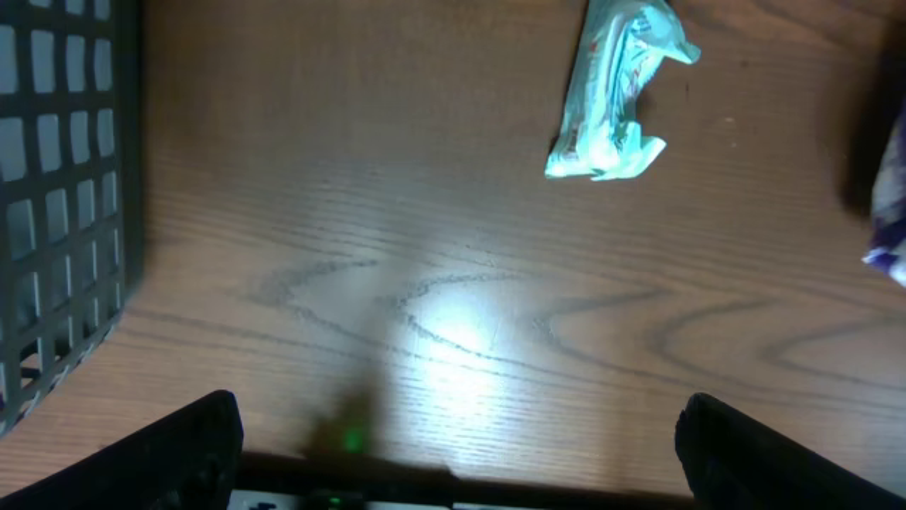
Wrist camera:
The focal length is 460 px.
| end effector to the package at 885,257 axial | 18.5cm |
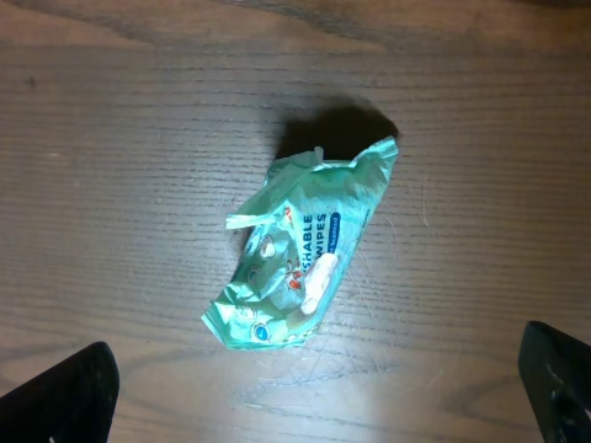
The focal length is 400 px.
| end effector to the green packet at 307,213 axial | 7.7cm |
